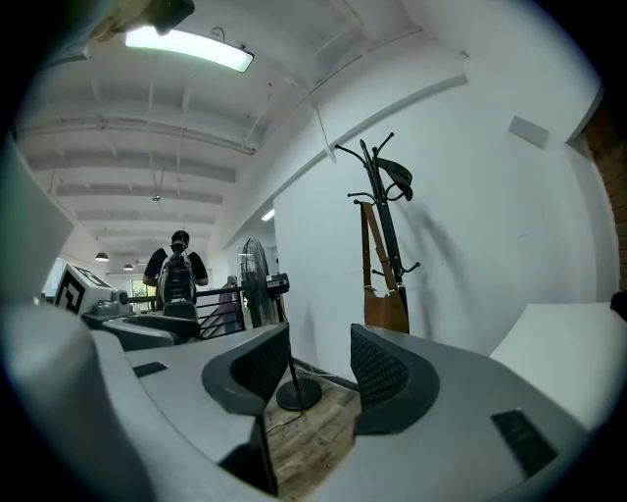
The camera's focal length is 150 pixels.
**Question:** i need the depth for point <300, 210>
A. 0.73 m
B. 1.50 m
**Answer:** B

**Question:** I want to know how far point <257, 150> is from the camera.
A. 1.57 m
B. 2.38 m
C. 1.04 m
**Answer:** B

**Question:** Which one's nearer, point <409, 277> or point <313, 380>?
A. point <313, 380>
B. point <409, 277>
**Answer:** B

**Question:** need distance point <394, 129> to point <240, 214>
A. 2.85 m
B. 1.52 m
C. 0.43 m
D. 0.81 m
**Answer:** A

